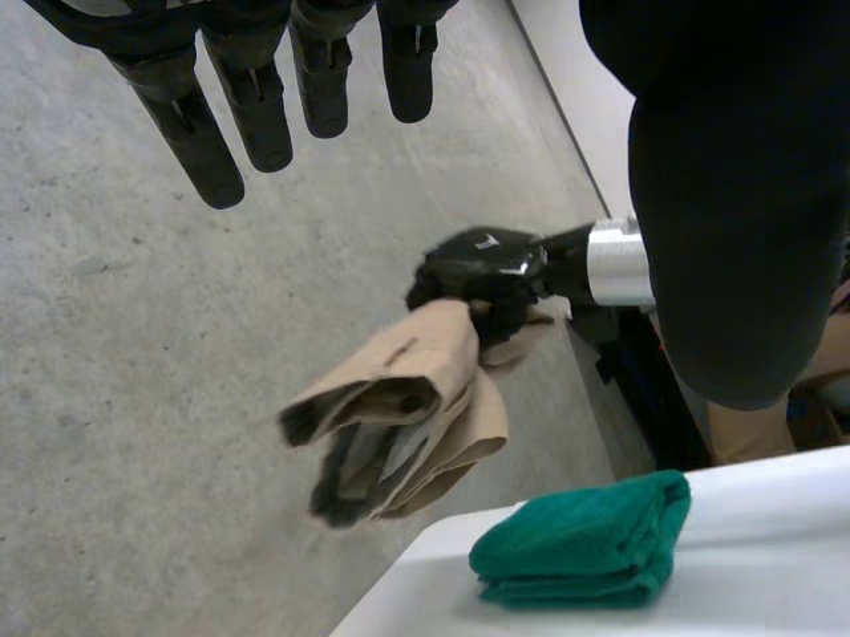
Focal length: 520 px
Quick question, how long is the green cloth seen at [585, 542]? Round it. Write numbers in words.
Twenty-three centimetres
How far off is the green cloth seen at [585, 542] from whoever took this picture? Round it. Write numbers in words.
Fifty-two centimetres
